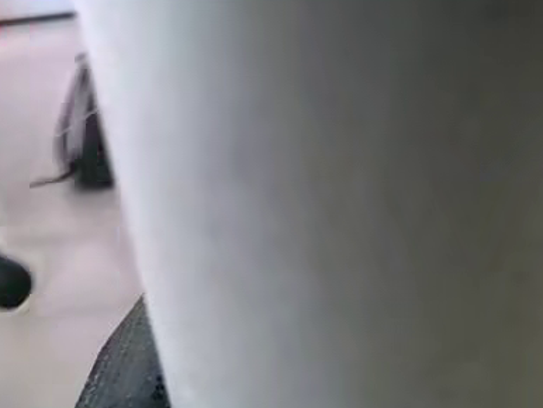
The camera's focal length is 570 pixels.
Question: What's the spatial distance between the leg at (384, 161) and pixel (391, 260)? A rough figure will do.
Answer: 1 cm

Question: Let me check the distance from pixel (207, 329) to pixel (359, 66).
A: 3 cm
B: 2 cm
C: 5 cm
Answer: A

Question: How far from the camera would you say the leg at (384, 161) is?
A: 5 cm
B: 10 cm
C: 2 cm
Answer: A

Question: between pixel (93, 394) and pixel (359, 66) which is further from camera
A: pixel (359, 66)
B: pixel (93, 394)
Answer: B

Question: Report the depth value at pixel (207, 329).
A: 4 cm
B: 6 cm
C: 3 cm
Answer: B

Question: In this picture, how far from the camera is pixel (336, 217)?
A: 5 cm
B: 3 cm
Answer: A

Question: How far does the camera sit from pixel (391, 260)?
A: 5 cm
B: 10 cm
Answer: A

